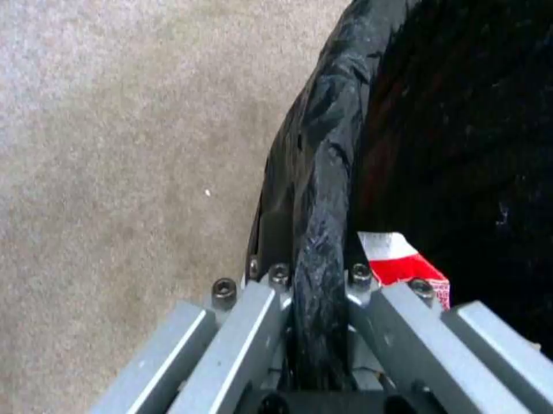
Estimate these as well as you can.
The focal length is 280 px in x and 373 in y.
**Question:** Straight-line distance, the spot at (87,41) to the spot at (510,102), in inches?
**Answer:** Approximately 15.7 inches.

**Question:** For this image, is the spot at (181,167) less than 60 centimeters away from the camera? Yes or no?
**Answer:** Yes.

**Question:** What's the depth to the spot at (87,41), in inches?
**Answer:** Approximately 12.4 inches.

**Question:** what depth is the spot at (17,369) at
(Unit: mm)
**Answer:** Approximately 246 millimeters.

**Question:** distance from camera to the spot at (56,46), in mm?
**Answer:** Approximately 304 millimeters.

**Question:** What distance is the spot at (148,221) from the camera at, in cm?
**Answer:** Approximately 30.2 centimeters.

